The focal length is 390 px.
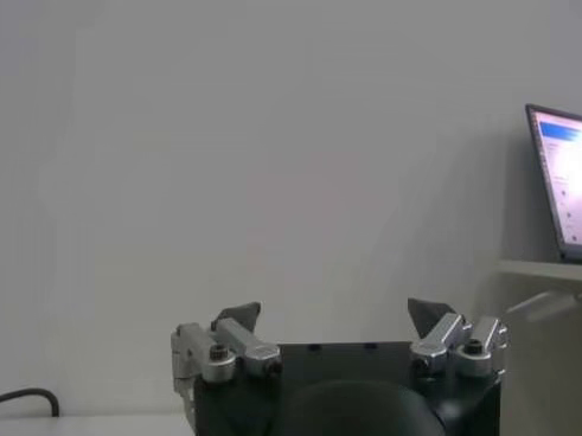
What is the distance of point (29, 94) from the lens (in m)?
0.497

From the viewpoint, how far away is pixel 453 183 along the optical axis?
60.3 centimetres

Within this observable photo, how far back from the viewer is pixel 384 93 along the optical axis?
58.7 centimetres

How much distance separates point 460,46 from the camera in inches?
24.43

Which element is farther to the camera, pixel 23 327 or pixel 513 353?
pixel 513 353

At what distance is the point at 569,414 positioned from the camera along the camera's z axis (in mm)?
626

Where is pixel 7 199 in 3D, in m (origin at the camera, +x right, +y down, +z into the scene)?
(-0.331, -0.021, 0.486)

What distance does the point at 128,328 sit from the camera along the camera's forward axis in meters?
0.498

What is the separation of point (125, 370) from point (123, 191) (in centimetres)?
22.1

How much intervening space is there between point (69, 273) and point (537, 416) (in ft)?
2.438

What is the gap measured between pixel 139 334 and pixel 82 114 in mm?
282

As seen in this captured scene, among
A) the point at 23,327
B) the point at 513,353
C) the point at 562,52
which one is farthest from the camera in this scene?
the point at 562,52

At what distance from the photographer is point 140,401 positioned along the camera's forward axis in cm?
49.3

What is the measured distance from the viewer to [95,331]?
19.31 inches

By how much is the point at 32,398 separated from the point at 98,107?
352mm

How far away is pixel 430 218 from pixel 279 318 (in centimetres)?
27.6

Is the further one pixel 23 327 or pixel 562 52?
pixel 562 52

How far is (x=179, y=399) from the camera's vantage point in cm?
50.1

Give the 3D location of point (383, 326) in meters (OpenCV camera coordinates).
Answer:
(0.137, 0.160, 0.565)

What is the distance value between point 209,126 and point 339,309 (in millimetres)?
310

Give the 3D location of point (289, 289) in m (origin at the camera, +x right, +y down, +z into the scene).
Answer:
(0.000, 0.099, 0.541)

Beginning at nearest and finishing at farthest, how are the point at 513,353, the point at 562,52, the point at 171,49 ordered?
the point at 171,49, the point at 513,353, the point at 562,52

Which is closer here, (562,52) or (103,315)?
(103,315)
